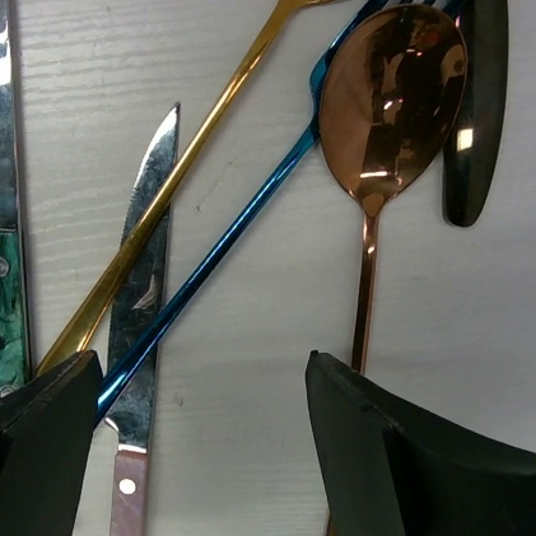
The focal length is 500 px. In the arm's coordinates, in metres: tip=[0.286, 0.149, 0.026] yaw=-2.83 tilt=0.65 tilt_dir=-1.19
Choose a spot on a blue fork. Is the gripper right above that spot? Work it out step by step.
Blue fork: at (211, 262)
Going straight down, the gripper lands at: (205, 339)
Gap right in the picture ≈ 0.003 m
Gap up in the picture ≈ 0.028 m
Picture right, in the arm's axes = (cos(yaw), sin(yaw)) = (cos(-2.83), sin(-2.83)) = (-0.952, -0.307)
Picture up, in the arm's axes = (-sin(yaw), cos(yaw)) = (0.307, -0.952)
Move = gap right × picture right + gap up × picture up = 0.003 × (-0.952, -0.307) + 0.028 × (0.307, -0.952) = (0.006, -0.028) m
Goal = tip + move = (0.286, 0.149) + (0.006, -0.028) = (0.292, 0.121) m
Distance to move = √(0.006² + (-0.028)²) = 0.029 m
Lined up (within 0.02 m)? 0.029 ≥ 0.02, so no
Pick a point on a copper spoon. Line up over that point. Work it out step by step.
Copper spoon: at (391, 85)
Going straight down, the gripper lands at: (205, 339)
Gap right in the picture ≈ 0.051 m
Gap up in the picture ≈ 0.077 m
Picture right, in the arm's axes = (cos(yaw), sin(yaw)) = (cos(-2.83), sin(-2.83)) = (-0.952, -0.307)
Picture up, in the arm's axes = (-sin(yaw), cos(yaw)) = (0.307, -0.952)
Move = gap right × picture right + gap up × picture up = 0.051 × (-0.952, -0.307) + 0.077 × (0.307, -0.952) = (-0.025, -0.089) m
Goal = tip + move = (0.286, 0.149) + (-0.025, -0.089) = (0.261, 0.060) m
Distance to move = √((-0.025)² + (-0.089)²) = 0.092 m
Lined up to begin with (within 0.02 m)? 0.092 ≥ 0.02, so no
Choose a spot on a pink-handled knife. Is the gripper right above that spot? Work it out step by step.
Pink-handled knife: at (136, 385)
Going straight down, the gripper lands at: (205, 339)
Gap right in the picture ≈ -0.024 m
Gap up in the picture ≈ -0.015 m
Picture right, in the arm's axes = (cos(yaw), sin(yaw)) = (cos(-2.83), sin(-2.83)) = (-0.952, -0.307)
Picture up, in the arm's axes = (-sin(yaw), cos(yaw)) = (0.307, -0.952)
Move = gap right × picture right + gap up × picture up = -0.024 × (-0.952, -0.307) + (-0.015) × (0.307, -0.952) = (0.018, 0.022) m
Goal = tip + move = (0.286, 0.149) + (0.018, 0.022) = (0.304, 0.171) m
Distance to move = √(0.018² + 0.022²) = 0.028 m
Lined up (within 0.02 m)? 0.028 ≥ 0.02, so no
